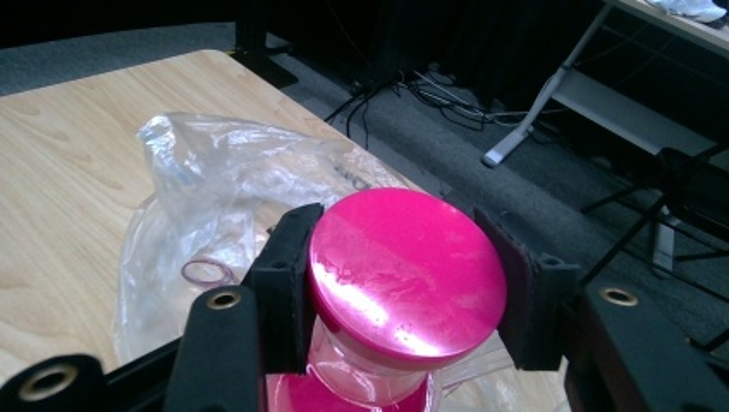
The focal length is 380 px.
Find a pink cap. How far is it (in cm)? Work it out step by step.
Location: (408, 282)
Edges: (312, 279), (504, 279)
Apparent span = 504 − 312 = 192 px
Physical span ≈ 4.0 cm
Depth = focal length × physical span ÷ apparent span = 380 × 4.0 ÷ 192 = 7.9 cm
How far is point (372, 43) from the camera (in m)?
1.585
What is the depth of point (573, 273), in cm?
6.8
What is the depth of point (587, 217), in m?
1.571
